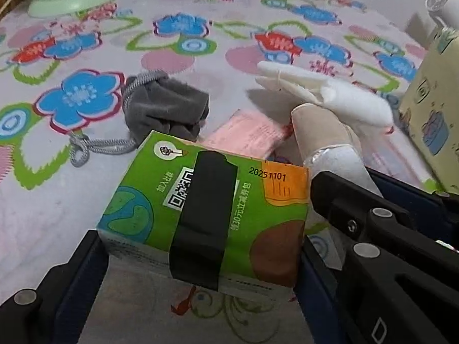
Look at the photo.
> Which way should I push the pink packet seen at (248, 132) to get it closer to the grey drawstring pouch: right or left, from the camera's view?
left
> With y measured upward from the image's bottom edge, which of the green tissue pack or the grey drawstring pouch comes first when sorting by y descending?
the grey drawstring pouch
> If the grey drawstring pouch were moved slightly leftward in the frame, would it get farther from the pink packet seen at (248, 132) in the image?
yes
